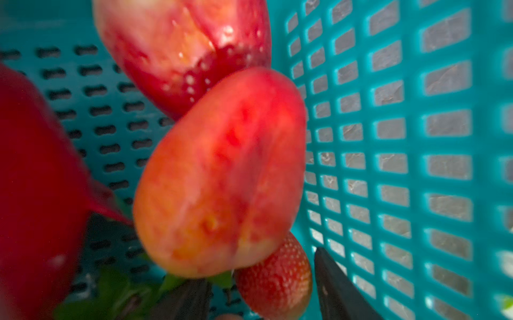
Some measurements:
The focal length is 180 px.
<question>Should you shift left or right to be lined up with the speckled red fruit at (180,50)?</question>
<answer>Left</answer>
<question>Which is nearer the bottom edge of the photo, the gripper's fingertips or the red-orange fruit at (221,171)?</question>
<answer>The gripper's fingertips</answer>
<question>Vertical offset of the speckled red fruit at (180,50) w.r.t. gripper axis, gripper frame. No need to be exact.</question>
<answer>Up 90 mm</answer>
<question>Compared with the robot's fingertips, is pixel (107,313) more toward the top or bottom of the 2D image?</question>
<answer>Bottom</answer>
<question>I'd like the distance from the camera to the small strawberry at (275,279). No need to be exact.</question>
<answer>75 mm</answer>
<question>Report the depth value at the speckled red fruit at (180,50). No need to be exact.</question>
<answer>55 mm</answer>
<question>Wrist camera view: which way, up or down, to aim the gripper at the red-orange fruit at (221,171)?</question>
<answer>Up</answer>
